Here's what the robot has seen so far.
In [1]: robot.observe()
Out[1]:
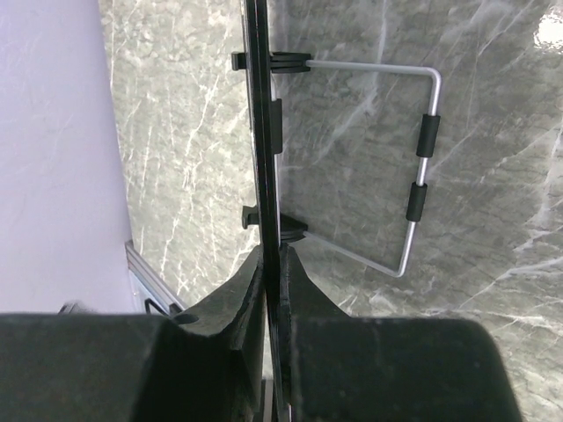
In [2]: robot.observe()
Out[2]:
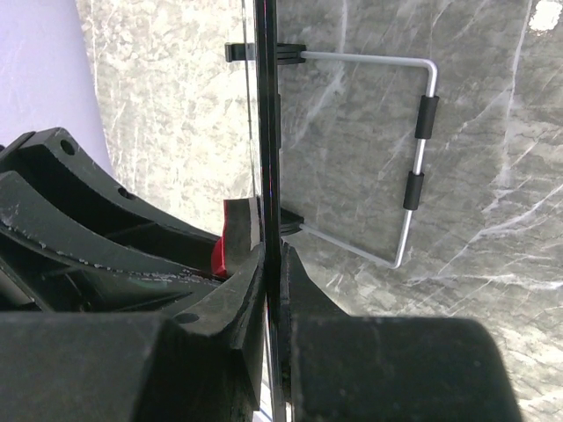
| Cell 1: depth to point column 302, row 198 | 0.324 m |
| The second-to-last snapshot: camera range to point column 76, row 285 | 0.715 m |
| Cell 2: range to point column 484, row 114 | 0.197 m |
